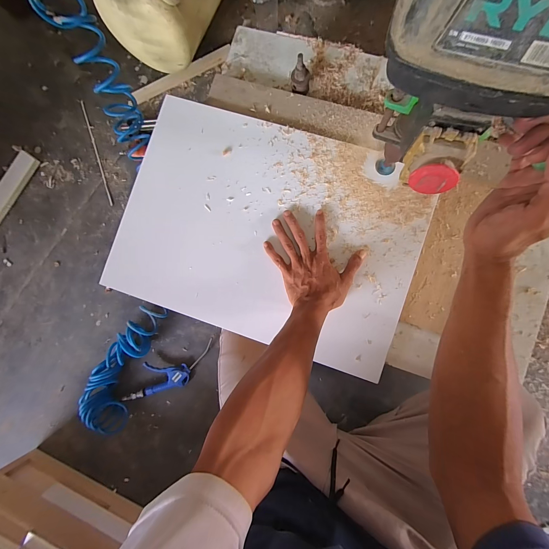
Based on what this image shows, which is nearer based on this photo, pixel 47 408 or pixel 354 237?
pixel 354 237

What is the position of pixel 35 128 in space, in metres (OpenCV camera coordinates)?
(-0.715, -0.437, 0.816)

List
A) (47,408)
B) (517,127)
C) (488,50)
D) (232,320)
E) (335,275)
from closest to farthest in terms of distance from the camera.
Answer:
(488,50) < (517,127) < (335,275) < (232,320) < (47,408)

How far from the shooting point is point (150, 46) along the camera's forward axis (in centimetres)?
63.7

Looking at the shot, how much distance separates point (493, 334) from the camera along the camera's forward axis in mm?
291

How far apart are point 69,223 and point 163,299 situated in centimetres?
53.5

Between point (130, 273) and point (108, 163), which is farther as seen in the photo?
point (108, 163)

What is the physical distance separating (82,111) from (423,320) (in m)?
1.060

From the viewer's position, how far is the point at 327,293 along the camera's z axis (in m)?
0.449

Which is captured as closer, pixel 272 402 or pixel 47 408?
pixel 272 402

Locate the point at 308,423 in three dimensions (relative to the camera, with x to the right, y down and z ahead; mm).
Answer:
(59, 263, 479)

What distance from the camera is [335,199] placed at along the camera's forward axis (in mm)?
496

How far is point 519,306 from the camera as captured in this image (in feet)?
1.571

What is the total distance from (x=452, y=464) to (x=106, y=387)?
79.9 centimetres

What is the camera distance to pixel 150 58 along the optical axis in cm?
69.0

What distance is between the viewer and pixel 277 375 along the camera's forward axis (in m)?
0.321

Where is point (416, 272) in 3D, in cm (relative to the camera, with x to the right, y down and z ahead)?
(25.5, -0.4, 49.0)

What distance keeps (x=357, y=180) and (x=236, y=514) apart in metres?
0.489

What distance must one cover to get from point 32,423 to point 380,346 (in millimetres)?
1032

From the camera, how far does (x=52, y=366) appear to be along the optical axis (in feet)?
2.651

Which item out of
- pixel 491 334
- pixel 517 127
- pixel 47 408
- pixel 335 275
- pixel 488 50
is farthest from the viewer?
pixel 47 408

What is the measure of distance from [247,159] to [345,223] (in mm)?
221

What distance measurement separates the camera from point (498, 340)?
0.951 feet
